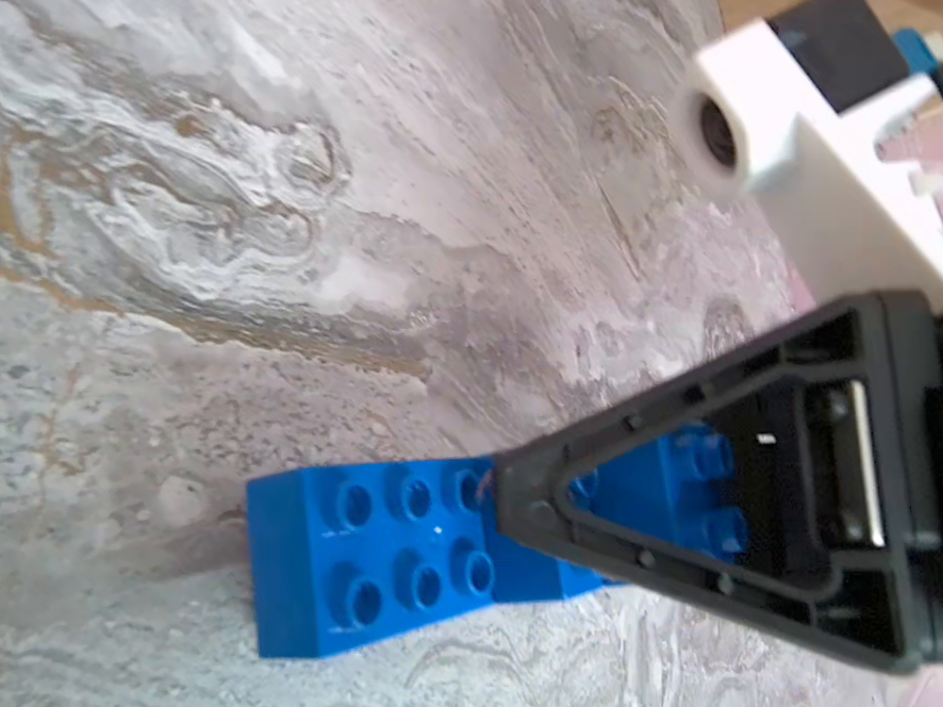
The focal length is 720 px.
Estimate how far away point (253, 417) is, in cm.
17.3
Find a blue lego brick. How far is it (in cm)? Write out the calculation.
Location: (365, 538)
Edge pixels: (252, 566), (488, 551)
Apparent size = sqrt((488 - 252)^2 + (566 - 551)^2) = 236 px
Physical size: about 4.7 cm
Distance = focal length * physical size / apparent size = 720 * 4.7 / 236 = 14.3 cm
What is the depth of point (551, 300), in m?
0.30
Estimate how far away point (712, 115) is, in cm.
18.7
